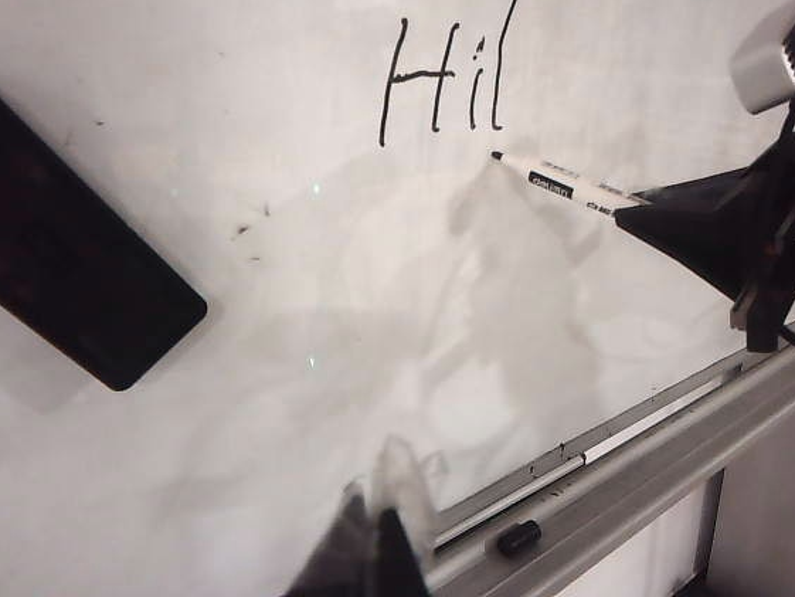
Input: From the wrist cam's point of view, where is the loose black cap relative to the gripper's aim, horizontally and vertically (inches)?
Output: 2.8 right, 13.0 down
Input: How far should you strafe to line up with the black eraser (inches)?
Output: 4.7 left
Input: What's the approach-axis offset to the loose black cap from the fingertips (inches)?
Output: 10.0
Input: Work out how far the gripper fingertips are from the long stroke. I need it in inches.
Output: 12.4
